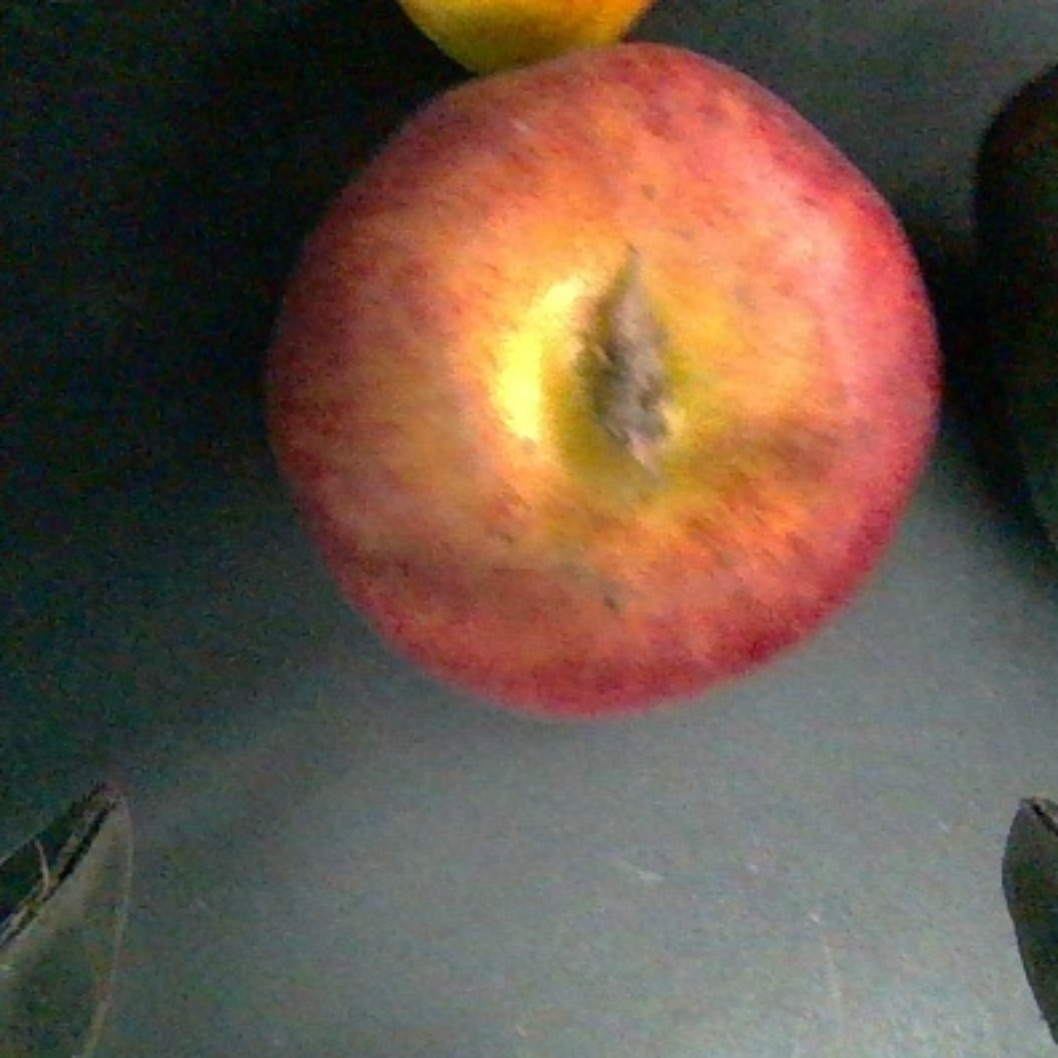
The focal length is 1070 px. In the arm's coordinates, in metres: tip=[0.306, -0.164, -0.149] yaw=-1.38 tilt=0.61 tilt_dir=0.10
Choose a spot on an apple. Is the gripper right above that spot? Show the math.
Apple: pixel (605, 359)
Going straight down, the gripper lands at: (500, 769)
Gap right in the picture ≈ 0.002 m
Gap up in the picture ≈ 0.043 m
Picture right, in the arm's axes = (cos(yaw), sin(yaw)) = (cos(-1.38), sin(-1.38)) = (0.190, -0.982)
Picture up, in the arm's axes = (-sin(yaw), cos(yaw)) = (0.982, 0.190)
Move = gap right × picture right + gap up × picture up = 0.002 × (0.190, -0.982) + 0.043 × (0.982, 0.190) = (0.043, 0.006) m
Goal = tip + move = (0.306, -0.164) + (0.043, 0.006) = (0.349, -0.158) m
Length of the move = √(0.043² + 0.006²) = 0.043 m
Lined up (within 0.02 m)? 0.043 ≥ 0.02, so no
